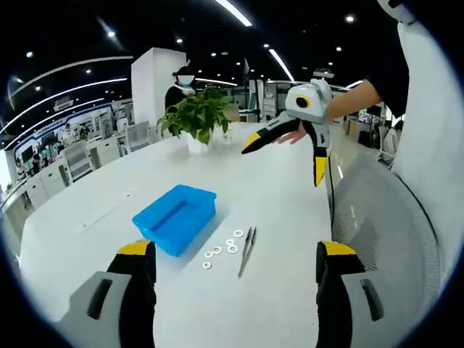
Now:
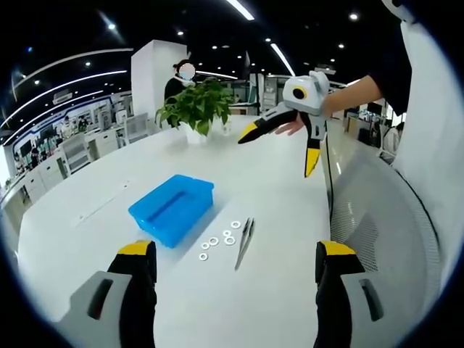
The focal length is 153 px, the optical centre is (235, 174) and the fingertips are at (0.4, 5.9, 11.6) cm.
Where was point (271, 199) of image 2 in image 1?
[273, 208]
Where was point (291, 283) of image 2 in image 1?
[293, 289]
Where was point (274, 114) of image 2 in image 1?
[277, 123]
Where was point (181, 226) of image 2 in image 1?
[184, 235]
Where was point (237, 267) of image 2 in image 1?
[240, 274]
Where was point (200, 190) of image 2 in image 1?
[202, 200]
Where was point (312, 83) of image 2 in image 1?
[315, 92]
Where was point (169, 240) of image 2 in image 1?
[173, 249]
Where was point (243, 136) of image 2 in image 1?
[246, 146]
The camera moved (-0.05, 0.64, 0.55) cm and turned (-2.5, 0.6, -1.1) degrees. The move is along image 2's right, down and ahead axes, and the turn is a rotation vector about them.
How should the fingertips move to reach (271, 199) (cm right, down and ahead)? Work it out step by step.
Match in image 1: (273, 208)
Lens distortion: small
Corrected for the turn = (273, 208) rotated by (2.5, -0.6, 1.1) degrees = (270, 202)
Parallax in y = 202 − 199 = 3 px, too small to triangulate
Depth ≈ 36.9 cm
Right of the camera ≈ 9.0 cm
Down from the camera ≈ 6.3 cm
Offset = (right, down, depth) − fingertips = (9.0, 6.3, 36.9) − (0.4, 5.9, 11.6) = (8.6, 0.4, 25.3) cm
If I closed now, would that point be between the fingertips? no
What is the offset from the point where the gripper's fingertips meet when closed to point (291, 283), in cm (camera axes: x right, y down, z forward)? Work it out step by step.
Match in image 1: (293, 289)
Lens distortion: too large to triangulate
Depth ≈ 17.7 cm
Right of the camera ≈ 8.6 cm
Down from the camera ≈ 16.6 cm
Offset = (right, down, depth) − fingertips = (8.6, 16.6, 17.7) − (0.4, 5.9, 11.6) = (8.2, 10.7, 6.1) cm
If I closed now, would that point be between the fingertips? no
